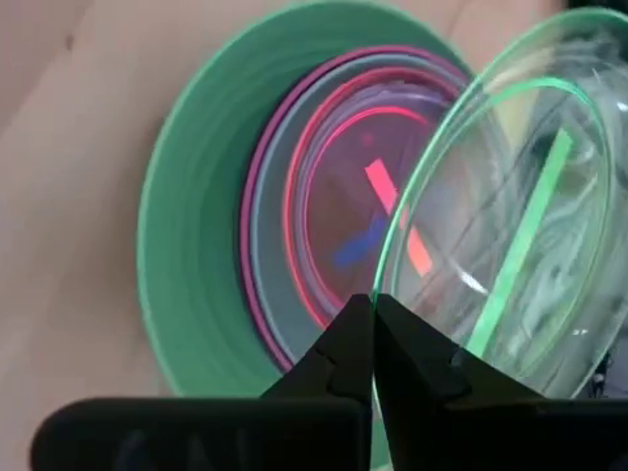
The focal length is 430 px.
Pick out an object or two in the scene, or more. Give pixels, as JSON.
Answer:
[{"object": "clear plate", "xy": [535, 196]}]

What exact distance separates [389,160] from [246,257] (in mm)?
99

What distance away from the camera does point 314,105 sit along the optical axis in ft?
0.624

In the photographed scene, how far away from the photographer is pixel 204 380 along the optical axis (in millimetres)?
182

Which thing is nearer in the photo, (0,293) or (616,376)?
(0,293)

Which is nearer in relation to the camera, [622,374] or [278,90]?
[278,90]

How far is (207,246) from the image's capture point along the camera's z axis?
19.3 centimetres

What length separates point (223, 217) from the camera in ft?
0.630

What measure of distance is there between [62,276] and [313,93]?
0.449 feet

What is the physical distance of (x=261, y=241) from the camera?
18.2 centimetres

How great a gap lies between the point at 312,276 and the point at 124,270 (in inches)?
3.47

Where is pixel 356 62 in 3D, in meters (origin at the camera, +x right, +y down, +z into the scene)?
(0.020, -0.082, 0.200)

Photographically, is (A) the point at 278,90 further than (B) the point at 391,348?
Yes

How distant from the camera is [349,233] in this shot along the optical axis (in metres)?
0.220

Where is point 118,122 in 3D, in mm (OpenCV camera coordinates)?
(-90, -52, 197)

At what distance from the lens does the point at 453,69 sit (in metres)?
0.232

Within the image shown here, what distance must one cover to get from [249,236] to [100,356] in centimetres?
9.3

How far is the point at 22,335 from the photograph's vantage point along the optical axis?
18.2cm
